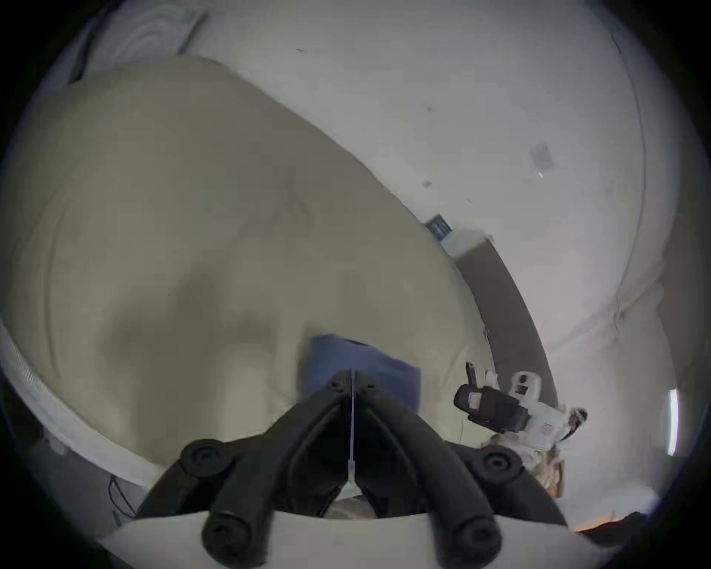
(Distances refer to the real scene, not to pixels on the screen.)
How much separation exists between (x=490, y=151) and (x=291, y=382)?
140.4 centimetres

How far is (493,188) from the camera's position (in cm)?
107.0

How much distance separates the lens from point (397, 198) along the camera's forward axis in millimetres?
1128

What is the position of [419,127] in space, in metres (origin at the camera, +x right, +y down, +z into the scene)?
(0.325, -0.807, 0.848)

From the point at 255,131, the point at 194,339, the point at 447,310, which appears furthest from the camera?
the point at 447,310

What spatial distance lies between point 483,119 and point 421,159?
1.488 ft

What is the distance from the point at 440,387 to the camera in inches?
18.10

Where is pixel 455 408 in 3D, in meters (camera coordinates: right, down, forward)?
(0.271, 0.336, 0.468)

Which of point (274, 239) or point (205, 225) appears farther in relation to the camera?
point (274, 239)

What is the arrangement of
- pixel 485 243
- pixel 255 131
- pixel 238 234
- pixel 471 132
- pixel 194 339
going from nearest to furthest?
pixel 194 339, pixel 238 234, pixel 255 131, pixel 471 132, pixel 485 243

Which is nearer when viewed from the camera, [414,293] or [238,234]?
[238,234]

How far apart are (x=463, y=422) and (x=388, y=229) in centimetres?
66.2

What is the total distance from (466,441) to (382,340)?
450mm

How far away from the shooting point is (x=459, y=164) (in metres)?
0.98

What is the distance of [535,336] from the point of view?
782 mm

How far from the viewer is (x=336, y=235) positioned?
1.450 feet

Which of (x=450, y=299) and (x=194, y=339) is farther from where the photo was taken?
(x=450, y=299)

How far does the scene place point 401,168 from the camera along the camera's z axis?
1.03 metres

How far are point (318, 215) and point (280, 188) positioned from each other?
99 mm

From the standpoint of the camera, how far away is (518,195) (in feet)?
3.52

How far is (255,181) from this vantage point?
33.8 centimetres

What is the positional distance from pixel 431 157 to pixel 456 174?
19.4cm

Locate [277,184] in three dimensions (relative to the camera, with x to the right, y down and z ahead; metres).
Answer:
(-0.161, -0.207, 0.382)
